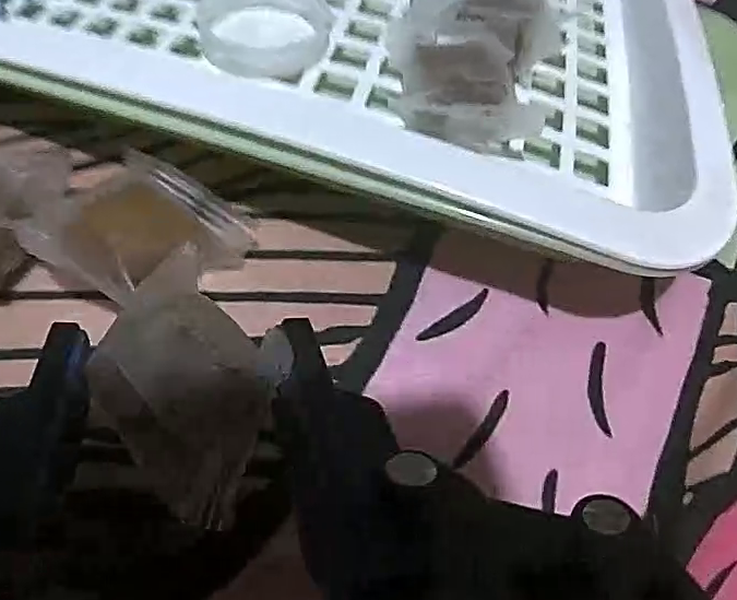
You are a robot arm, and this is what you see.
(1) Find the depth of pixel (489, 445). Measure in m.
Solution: 0.147 m.
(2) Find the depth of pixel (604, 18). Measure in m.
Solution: 0.234 m.
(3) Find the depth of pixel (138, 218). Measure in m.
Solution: 0.151 m.
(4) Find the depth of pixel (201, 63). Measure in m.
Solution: 0.186 m.
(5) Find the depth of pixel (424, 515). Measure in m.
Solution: 0.078 m.
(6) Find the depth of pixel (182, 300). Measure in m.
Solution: 0.129 m.
